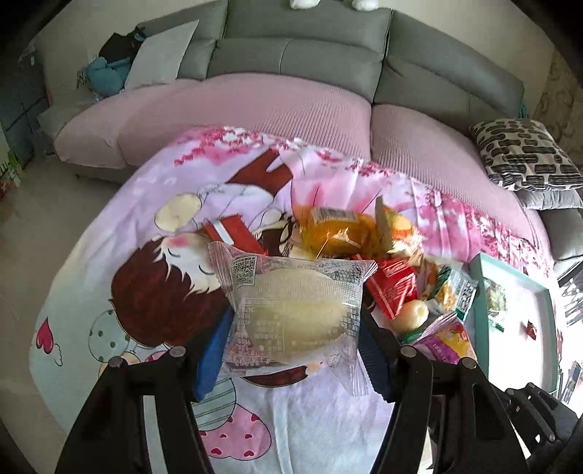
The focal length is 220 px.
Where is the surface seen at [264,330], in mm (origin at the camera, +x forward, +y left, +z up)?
(92, 11, -34)

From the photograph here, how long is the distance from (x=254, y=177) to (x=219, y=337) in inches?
10.27

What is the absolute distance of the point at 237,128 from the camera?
403mm

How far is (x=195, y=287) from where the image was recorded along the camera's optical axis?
219 mm

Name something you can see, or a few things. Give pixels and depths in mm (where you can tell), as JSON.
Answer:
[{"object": "cartoon cloth", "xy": [120, 226], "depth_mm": 244}, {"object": "clear-wrapped pale pastry", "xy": [297, 314]}]

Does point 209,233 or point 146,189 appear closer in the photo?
point 209,233

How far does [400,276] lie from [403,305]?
3.3cm

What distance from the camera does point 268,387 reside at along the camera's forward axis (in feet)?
0.573

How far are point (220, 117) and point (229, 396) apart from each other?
556 mm

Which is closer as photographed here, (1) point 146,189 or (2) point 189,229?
(2) point 189,229

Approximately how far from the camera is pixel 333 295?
0.095 m

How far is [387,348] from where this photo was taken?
0.255 ft

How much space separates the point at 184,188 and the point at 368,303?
0.284 m

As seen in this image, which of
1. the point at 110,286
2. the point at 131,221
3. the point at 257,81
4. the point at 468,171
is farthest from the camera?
the point at 257,81

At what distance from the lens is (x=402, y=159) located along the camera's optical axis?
430mm

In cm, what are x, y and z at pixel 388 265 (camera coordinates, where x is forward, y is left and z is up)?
(20.5, -9.6, -1.4)

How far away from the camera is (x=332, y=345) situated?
0.089 m

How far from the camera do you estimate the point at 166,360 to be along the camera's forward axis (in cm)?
6.5
